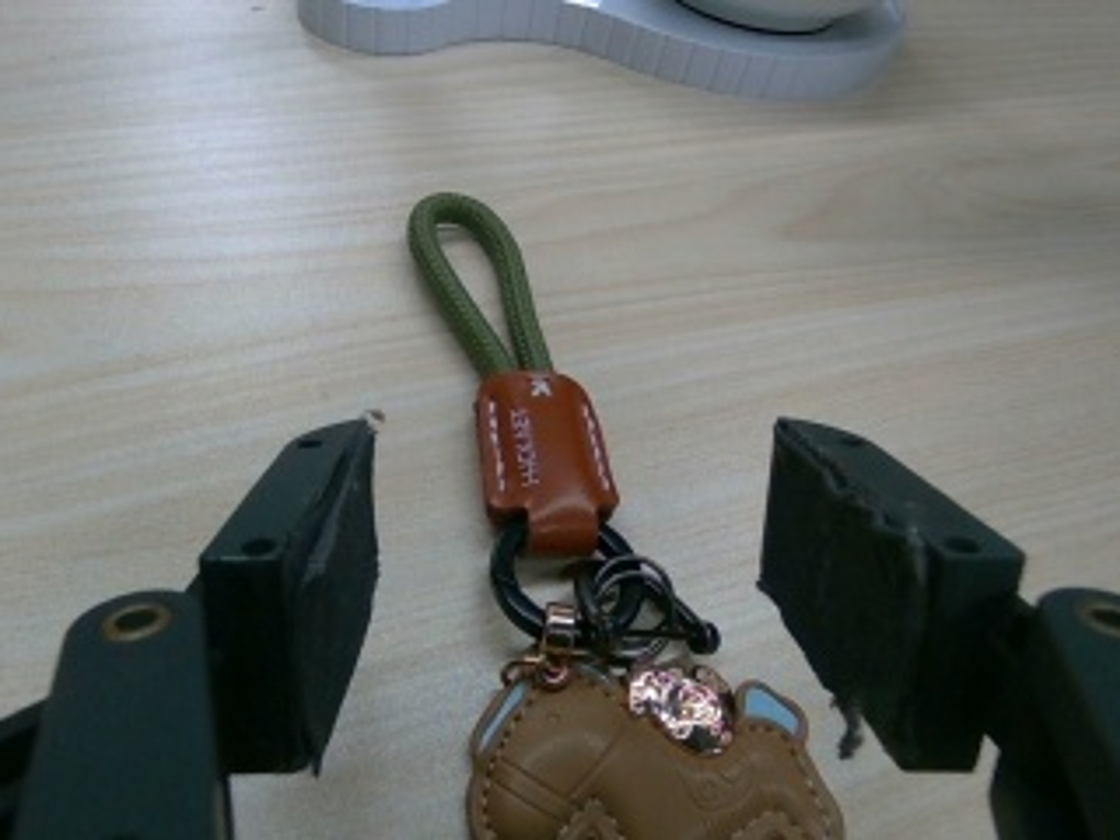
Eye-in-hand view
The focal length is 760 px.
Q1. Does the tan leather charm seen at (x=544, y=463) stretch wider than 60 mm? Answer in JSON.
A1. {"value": false}

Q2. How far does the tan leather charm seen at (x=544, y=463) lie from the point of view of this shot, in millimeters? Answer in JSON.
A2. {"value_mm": 140}

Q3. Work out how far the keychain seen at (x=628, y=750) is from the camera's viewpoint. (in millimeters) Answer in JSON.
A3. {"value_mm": 114}

